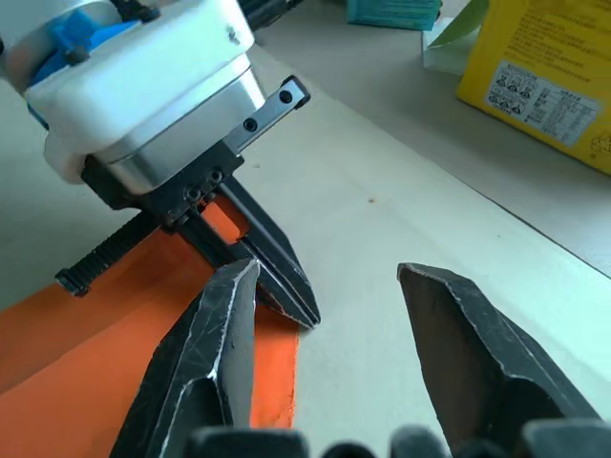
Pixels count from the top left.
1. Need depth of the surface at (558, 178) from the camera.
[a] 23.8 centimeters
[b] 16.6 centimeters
a
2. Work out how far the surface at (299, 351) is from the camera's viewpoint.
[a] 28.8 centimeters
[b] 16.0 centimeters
b
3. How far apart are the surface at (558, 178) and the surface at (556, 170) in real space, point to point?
0.8 centimeters
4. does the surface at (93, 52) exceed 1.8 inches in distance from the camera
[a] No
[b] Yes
b
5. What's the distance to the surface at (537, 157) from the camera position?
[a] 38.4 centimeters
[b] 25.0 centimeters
b
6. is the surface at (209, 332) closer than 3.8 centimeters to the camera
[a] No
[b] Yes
a
